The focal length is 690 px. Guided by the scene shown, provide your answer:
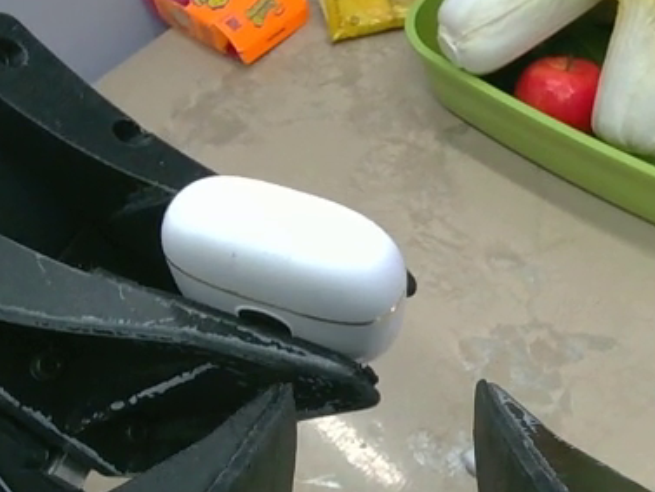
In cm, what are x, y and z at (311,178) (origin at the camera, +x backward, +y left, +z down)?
(-63.0, 1.3, -6.0)

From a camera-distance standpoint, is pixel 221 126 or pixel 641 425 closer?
pixel 641 425

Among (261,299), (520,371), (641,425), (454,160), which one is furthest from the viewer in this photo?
(454,160)

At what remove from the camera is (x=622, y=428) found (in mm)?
449

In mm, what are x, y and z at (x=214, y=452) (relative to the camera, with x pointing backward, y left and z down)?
(-100, 17, 30)

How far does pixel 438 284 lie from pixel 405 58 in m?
0.270

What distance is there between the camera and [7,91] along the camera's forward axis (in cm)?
16.9

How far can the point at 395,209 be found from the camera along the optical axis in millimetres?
593

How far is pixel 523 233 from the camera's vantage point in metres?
0.557

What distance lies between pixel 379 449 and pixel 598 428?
0.506ft

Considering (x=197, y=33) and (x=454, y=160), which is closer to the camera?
(x=454, y=160)

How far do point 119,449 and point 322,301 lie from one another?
7.8 cm

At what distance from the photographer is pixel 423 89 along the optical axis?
67.3cm

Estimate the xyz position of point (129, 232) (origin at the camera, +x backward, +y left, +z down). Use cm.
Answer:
(-18.4, 5.1, -0.3)

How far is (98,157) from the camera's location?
0.171 m

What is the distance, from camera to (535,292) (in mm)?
523

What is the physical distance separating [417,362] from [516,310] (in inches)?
3.47

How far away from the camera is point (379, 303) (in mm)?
137

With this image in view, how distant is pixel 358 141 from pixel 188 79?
8.09 inches

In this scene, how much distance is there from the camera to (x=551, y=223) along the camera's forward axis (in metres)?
0.559

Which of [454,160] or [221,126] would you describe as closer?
[454,160]

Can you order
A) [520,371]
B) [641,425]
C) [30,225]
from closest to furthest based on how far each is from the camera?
[30,225] < [641,425] < [520,371]

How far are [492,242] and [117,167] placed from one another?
1.405ft
